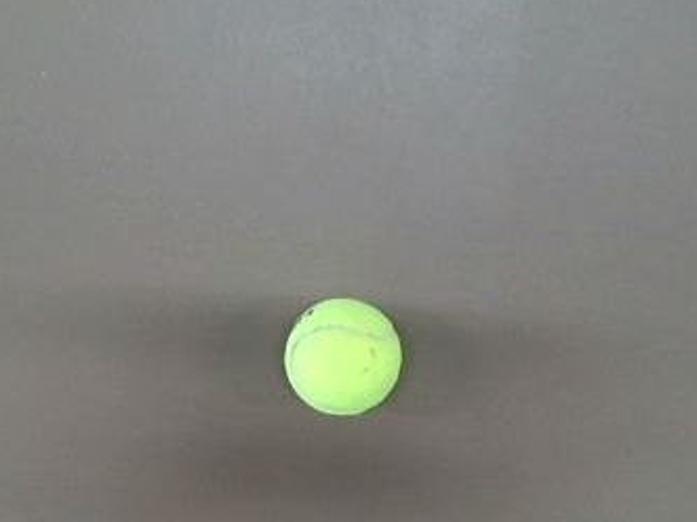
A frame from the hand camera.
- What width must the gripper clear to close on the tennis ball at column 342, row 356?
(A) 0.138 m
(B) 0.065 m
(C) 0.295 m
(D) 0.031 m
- (B)
